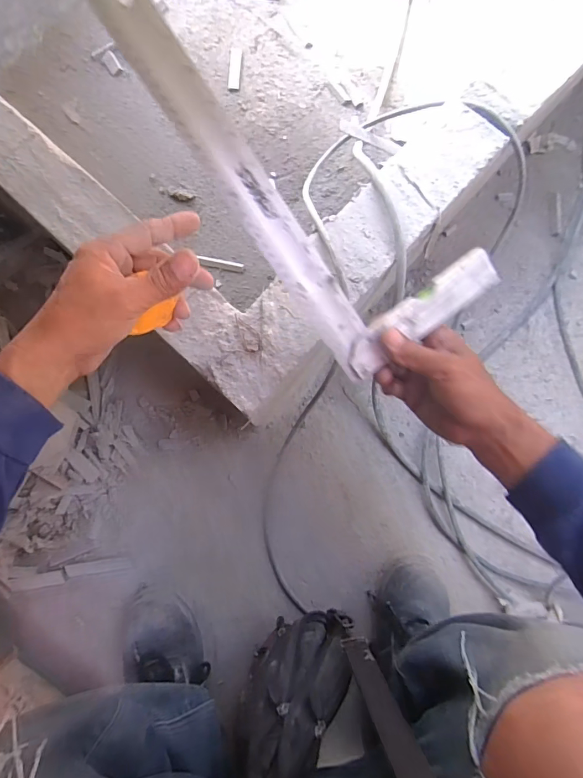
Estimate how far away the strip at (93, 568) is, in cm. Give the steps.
Opposite edges: (65, 572), (129, 562)
Actual size ~ 10.0 cm
Size in the image = sqrt((129 - 65)**2 + (572 - 562)**2) = 65 px
Focal length ~ 410 px
Depth = focal length * actual size / size in the image = 410 * 10.0 / 65 = 63.1 cm
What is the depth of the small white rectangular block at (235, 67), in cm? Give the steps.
Opposite edges: (237, 48), (233, 92)
Actual size ~ 8.2 cm
Size in the image = sqrt((237 - 233)**2 + (92 - 48)**2) = 44 px
Depth = focal length * actual size / size in the image = 410 * 8.2 / 44 = 76.4 cm
